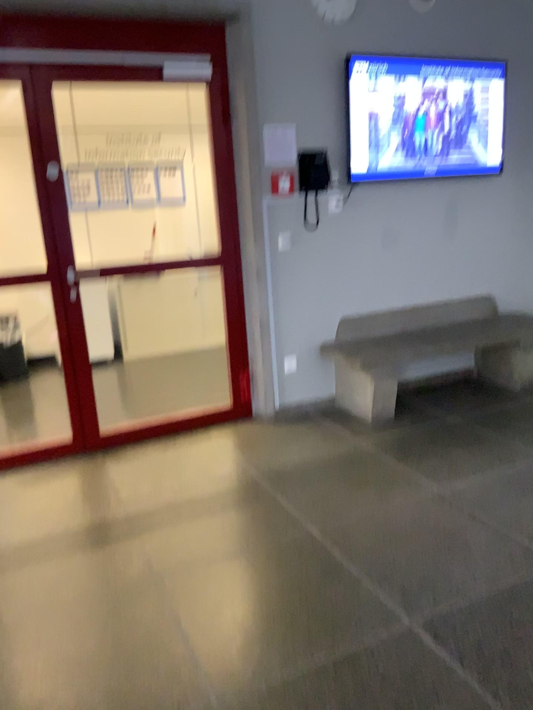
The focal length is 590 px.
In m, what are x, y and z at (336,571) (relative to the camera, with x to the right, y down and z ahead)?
(0.26, 0.84, 2.22)

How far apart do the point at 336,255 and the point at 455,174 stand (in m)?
1.04

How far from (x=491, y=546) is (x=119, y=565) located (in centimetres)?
146

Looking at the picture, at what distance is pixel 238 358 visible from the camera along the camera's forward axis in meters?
3.84

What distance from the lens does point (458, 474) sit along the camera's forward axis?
2.93 m

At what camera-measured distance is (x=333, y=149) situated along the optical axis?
3725 mm

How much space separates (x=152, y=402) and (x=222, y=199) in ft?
5.19

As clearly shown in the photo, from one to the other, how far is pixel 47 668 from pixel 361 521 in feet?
4.35

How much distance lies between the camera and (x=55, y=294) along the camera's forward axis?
3.33 metres

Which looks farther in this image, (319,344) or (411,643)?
(319,344)

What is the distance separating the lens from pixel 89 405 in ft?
11.5

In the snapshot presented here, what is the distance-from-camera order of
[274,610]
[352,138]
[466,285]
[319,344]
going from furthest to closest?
[466,285] → [319,344] → [352,138] → [274,610]

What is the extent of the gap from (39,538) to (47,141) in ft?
6.59

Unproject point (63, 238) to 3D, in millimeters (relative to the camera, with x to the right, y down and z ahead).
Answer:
(-1124, -607, 3307)

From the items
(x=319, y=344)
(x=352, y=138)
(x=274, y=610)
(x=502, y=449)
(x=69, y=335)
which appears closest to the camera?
(x=274, y=610)

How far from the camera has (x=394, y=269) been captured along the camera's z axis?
410 cm

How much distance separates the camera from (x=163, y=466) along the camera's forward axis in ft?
10.6

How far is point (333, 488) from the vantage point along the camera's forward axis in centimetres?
286

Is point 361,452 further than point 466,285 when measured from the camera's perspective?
No

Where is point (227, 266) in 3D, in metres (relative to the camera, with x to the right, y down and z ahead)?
(-0.24, -0.51, 3.72)

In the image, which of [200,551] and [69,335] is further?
[69,335]

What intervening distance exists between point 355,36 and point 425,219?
126 centimetres

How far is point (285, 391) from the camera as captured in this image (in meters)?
3.96
